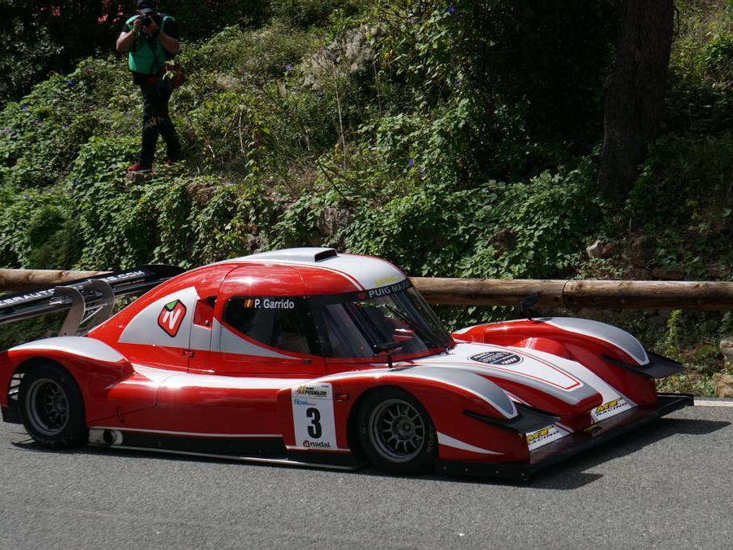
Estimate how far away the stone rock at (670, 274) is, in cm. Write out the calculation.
Edges: (651, 272), (685, 276)
Real size ≈ 34.8 cm
Size in pixels = √((685 - 651)² + (276 - 272)²) = 34 px
Focal length ≈ 1030 px
Distance = focal length × real size / size in pixels = 1030 × 34.8 / 34 = 1054.2 cm
